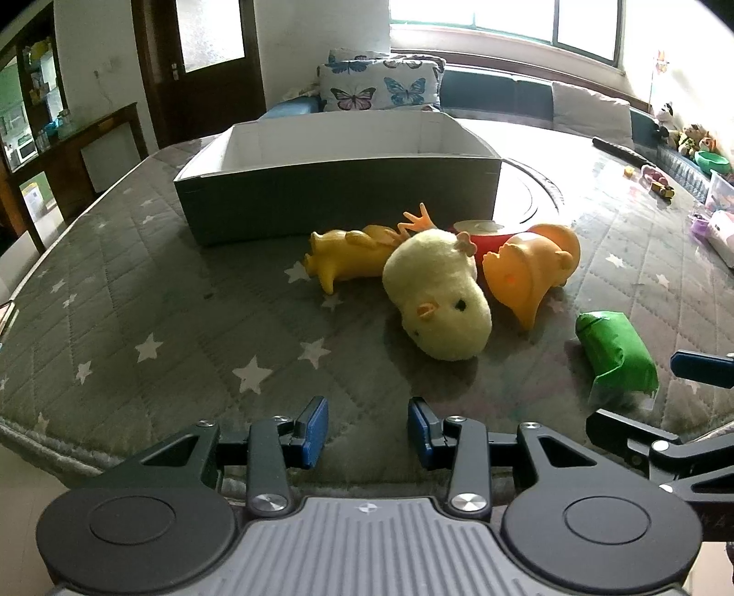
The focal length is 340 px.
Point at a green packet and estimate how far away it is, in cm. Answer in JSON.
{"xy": [615, 353], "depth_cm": 15.7}
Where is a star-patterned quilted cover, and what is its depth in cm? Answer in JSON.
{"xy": [161, 321], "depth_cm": 22.5}
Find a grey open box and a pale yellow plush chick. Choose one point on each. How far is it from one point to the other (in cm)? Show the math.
Grey open box: at (340, 193), depth ≈ 25.5 cm
Pale yellow plush chick: at (441, 303), depth ≈ 16.9 cm
Difference across the image ≈ 10.9 cm
Depth difference = 25.5 - 16.9 = 8.6 cm
Distance = √(difference across the image² + depth difference²) = √(10.9² + 8.6²) = 13.9 cm
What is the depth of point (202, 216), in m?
0.258
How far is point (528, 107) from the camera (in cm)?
149.0
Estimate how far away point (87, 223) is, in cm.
38.7
